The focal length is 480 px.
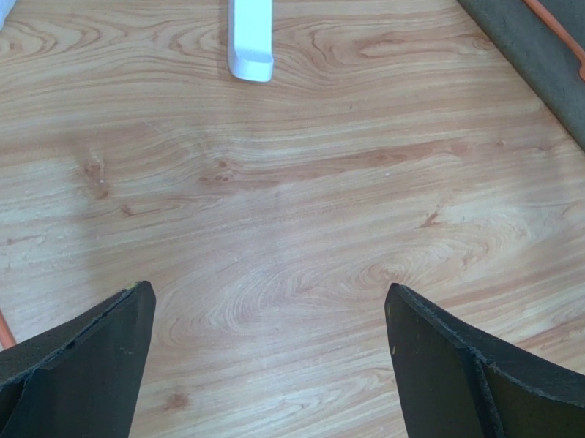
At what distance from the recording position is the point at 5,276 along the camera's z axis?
0.976 ft

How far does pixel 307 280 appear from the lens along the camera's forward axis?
0.381 m

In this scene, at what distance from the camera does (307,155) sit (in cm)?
38.6

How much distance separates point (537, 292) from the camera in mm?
478

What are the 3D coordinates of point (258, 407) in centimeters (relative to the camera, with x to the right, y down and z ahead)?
(-2.6, 14.6, 36.0)

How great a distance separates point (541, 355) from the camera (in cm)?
47.7

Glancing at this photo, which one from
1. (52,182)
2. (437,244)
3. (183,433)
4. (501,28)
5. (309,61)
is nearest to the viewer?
(52,182)

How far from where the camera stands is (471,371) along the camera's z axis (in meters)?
0.087

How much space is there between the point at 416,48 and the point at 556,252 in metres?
0.251

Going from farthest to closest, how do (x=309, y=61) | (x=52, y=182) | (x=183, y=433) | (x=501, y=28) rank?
1. (x=501, y=28)
2. (x=309, y=61)
3. (x=183, y=433)
4. (x=52, y=182)

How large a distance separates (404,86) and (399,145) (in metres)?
0.053

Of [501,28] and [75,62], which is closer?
[75,62]

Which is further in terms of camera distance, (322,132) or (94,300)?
(322,132)

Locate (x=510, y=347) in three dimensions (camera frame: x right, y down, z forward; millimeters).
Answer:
(44, 26, 96)

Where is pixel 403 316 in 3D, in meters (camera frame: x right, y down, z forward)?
(0.030, 0.027, 0.131)

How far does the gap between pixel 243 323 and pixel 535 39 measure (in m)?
0.404

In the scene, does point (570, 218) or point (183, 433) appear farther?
point (570, 218)

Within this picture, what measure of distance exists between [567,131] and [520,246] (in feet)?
0.449

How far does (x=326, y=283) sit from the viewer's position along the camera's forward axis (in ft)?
1.273

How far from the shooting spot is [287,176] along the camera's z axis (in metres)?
0.379

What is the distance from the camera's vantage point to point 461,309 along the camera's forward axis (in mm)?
441

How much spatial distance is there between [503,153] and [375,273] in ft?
0.603
